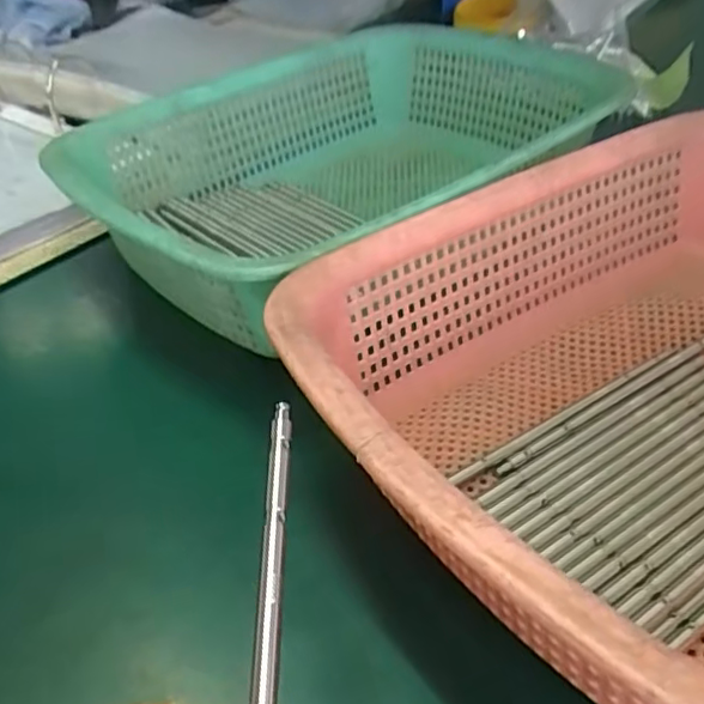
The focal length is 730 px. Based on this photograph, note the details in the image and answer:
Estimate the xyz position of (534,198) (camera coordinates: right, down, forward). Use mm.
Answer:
(82, -69, 327)

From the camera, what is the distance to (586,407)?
307mm

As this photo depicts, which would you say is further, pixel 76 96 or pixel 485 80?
pixel 76 96

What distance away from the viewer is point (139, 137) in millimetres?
442

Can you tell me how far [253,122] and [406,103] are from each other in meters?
0.12

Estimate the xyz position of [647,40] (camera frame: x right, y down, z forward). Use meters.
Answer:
(0.361, -0.381, 0.887)

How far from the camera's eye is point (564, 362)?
341 millimetres

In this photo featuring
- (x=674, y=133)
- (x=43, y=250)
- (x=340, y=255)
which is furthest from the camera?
(x=43, y=250)

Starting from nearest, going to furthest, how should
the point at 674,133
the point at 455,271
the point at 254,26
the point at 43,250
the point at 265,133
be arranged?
the point at 455,271 → the point at 674,133 → the point at 43,250 → the point at 265,133 → the point at 254,26

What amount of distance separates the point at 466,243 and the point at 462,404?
70 mm

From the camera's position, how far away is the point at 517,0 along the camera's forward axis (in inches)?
26.31

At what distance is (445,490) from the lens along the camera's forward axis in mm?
190

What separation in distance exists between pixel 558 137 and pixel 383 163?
17.6 centimetres

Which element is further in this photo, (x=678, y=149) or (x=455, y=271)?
(x=678, y=149)

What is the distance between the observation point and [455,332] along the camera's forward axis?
33.6 cm

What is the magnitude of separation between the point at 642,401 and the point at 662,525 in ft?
0.22

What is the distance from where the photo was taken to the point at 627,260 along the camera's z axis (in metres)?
0.38

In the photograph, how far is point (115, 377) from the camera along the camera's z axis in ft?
1.22

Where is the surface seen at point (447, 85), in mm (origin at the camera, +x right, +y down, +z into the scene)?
(68, -189, 515)

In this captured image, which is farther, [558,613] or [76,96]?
[76,96]

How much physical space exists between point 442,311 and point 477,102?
235 mm

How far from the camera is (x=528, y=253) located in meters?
0.34

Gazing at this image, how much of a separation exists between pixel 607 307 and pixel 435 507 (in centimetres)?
23.1
